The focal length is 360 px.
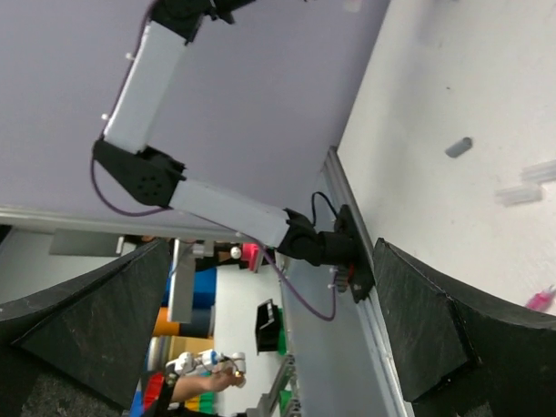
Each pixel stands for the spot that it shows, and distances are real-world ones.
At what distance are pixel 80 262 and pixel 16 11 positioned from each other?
2787mm

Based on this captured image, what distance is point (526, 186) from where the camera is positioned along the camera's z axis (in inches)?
12.50

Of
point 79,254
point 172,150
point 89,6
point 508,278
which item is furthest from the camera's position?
point 79,254

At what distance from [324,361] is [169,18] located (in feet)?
2.312

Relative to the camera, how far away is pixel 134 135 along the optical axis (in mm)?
513

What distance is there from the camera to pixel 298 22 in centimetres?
67.9

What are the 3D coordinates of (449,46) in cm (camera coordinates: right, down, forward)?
(22.0, -20.7, 44.8)

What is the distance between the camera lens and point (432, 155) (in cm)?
46.3

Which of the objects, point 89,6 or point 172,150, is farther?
point 172,150

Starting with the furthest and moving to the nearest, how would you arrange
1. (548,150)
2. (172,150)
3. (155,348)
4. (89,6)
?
(155,348) → (172,150) → (89,6) → (548,150)

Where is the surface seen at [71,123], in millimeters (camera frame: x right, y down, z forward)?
(-446, -184, 769)

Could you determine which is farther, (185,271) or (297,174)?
(185,271)

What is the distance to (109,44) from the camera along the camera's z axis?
672 millimetres

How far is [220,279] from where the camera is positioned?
281.4 cm

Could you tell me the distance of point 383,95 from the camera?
0.622 m

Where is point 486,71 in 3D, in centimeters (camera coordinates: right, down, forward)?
(22.7, -14.9, 38.0)

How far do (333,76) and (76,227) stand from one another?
73.9 cm

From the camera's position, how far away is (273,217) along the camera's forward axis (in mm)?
598

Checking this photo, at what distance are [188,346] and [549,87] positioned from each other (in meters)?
2.691

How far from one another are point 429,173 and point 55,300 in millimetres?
462

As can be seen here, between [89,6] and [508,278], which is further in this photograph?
[89,6]

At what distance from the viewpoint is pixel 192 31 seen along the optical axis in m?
0.472

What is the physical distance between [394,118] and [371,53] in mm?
199
